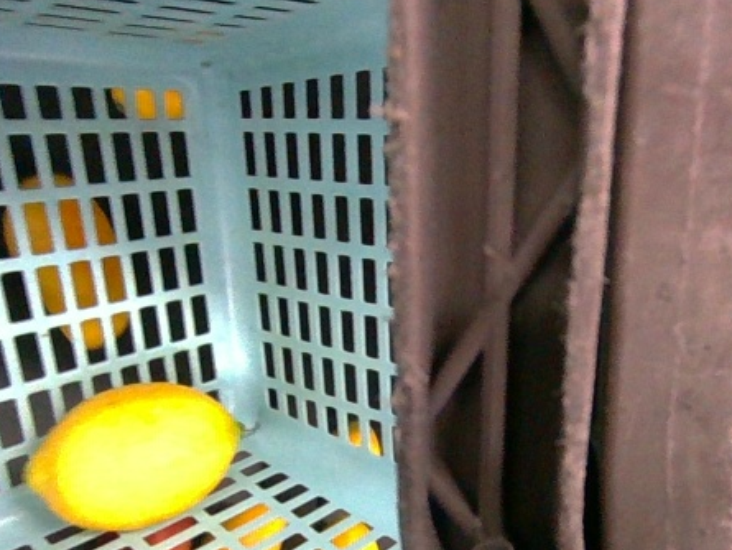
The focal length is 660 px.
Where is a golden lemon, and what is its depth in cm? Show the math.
Location: (134, 455)
Edge pixels: (83, 404), (189, 510)
Apparent size = sqrt((189 - 83)^2 + (510 - 404)^2) = 150 px
Real size ≈ 6.7 cm
Depth = focal length * real size / apparent size = 660 * 6.7 / 150 = 29.5 cm
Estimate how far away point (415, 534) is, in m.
0.077
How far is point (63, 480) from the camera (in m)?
0.275
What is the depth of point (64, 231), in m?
0.289
